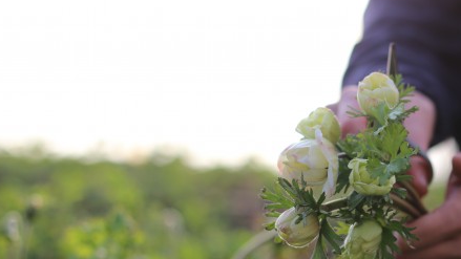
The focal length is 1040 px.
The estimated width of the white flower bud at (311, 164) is 4.5 centimetres.
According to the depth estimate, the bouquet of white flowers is 80.2 centimetres from the camera.
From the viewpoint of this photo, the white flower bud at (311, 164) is 80.7 centimetres away.
